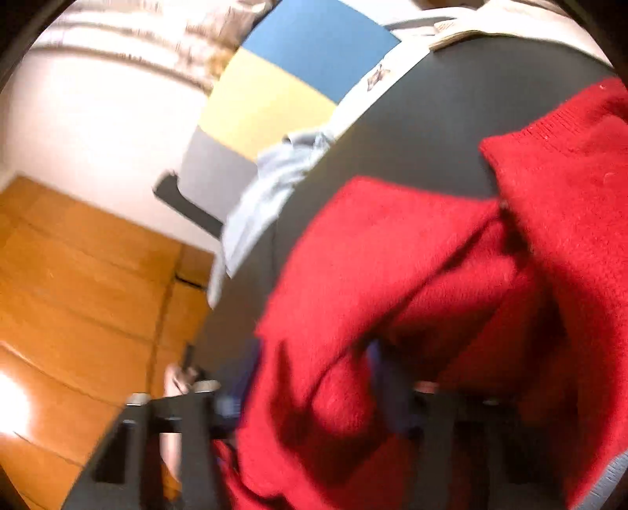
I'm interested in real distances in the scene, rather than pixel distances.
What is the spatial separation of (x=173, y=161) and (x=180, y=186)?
20.8 cm

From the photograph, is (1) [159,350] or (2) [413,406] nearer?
(2) [413,406]

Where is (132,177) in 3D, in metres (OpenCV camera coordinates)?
(-1.080, -0.579, 1.056)

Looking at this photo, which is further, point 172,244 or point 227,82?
point 172,244

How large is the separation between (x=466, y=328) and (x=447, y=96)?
239mm

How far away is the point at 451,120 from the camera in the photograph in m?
0.16

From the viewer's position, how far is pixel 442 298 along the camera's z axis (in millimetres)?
91

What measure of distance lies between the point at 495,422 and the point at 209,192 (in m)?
1.17

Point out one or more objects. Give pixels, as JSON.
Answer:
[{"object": "sweater", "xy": [393, 255]}]

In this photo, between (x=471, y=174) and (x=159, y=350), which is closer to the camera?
(x=471, y=174)

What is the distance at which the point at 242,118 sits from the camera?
74.1 centimetres

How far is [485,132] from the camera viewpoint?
13.0cm

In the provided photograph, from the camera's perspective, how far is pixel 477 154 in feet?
0.45

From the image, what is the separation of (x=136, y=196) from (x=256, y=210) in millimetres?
1040

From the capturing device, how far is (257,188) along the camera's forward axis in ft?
2.55

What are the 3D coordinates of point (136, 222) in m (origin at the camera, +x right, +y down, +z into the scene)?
(-1.209, -0.360, 1.299)

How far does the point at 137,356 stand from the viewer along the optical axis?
0.92 meters

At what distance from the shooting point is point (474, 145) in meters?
0.14
